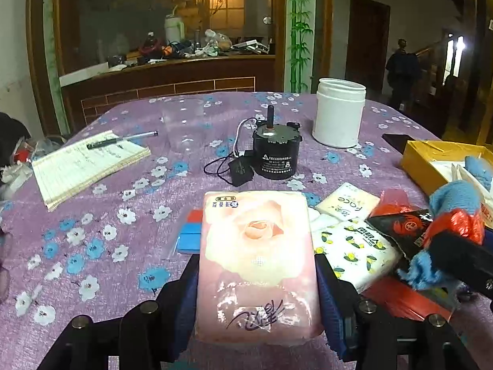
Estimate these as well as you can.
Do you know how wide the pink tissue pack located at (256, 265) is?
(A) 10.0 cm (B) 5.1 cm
B
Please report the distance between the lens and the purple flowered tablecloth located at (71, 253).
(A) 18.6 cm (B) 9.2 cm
A
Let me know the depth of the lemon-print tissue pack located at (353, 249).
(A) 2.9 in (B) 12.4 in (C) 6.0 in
C
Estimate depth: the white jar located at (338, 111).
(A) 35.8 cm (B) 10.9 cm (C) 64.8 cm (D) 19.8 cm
A
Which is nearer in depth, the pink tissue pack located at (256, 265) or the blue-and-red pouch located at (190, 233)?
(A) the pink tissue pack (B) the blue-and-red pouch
A
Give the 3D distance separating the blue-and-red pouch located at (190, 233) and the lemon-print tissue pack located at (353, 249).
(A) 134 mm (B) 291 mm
A
